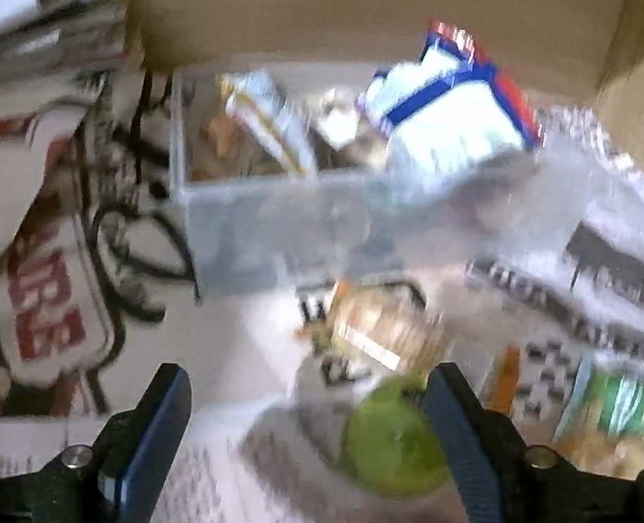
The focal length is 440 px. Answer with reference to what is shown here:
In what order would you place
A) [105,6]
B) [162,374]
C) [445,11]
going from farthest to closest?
[445,11]
[105,6]
[162,374]

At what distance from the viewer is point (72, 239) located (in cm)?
22.7

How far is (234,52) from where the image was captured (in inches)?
12.88

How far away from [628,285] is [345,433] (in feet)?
0.789

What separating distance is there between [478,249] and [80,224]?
246 millimetres

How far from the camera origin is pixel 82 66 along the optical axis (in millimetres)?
204

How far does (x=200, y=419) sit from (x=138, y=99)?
0.191 m

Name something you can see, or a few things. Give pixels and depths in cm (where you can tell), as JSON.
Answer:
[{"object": "clear plastic bin", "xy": [281, 220]}, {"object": "round green snack", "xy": [392, 446], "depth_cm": 14.3}, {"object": "tan packet", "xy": [380, 325], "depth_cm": 19.3}]

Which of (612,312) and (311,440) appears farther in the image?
(612,312)

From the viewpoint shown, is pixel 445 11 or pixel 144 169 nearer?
pixel 144 169

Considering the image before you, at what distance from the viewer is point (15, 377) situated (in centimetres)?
16.3

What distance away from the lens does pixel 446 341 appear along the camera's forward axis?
0.187m

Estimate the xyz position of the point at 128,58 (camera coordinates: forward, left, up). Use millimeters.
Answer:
(221, 115, 122)

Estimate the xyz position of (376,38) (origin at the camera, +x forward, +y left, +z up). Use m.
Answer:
(0.349, -0.050, 0.198)

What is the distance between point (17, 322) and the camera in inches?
7.27

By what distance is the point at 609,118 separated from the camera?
16.53 inches

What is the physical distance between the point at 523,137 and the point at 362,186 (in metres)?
0.079

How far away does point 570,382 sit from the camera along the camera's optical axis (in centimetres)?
19.6
